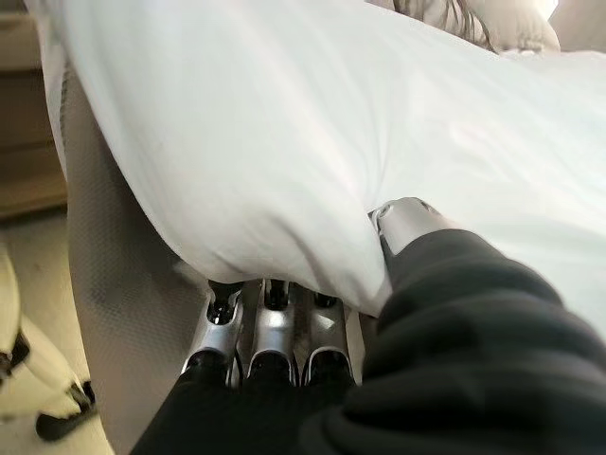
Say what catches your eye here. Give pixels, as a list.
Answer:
- duvet (283, 133)

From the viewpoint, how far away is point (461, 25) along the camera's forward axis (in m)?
0.96

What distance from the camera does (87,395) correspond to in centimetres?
50.2
